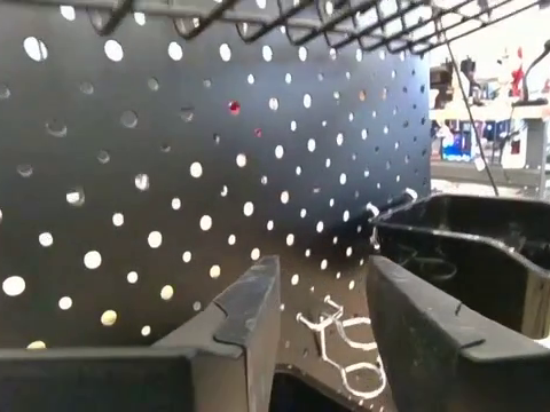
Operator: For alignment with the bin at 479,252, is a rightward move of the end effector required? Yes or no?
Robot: yes
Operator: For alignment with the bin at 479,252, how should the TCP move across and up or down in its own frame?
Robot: right: 3.4 in, then down: 1.3 in
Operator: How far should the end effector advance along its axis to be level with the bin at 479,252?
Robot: 3.1 in
